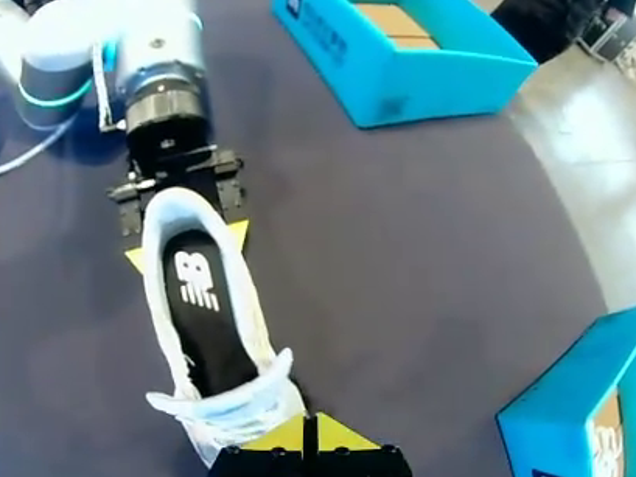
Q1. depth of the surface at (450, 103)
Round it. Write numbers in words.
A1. forty-four centimetres

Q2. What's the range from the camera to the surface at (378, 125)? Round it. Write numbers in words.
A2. forty-four centimetres

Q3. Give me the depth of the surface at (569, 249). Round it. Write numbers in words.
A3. forty-three centimetres

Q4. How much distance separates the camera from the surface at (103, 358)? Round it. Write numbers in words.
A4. twenty-seven centimetres

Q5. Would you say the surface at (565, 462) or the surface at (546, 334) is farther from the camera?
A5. the surface at (546, 334)

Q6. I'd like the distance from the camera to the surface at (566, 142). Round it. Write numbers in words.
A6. fifty-five centimetres

